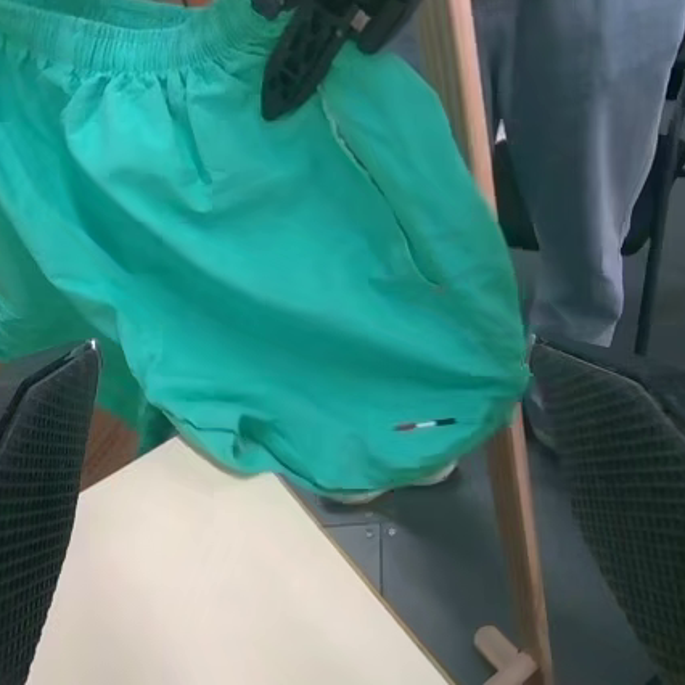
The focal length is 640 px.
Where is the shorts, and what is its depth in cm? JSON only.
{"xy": [248, 266], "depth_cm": 40.6}
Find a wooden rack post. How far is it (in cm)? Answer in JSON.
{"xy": [513, 533], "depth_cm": 77.2}
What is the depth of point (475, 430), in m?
0.394
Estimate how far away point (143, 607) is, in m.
0.309
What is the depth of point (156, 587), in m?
0.316
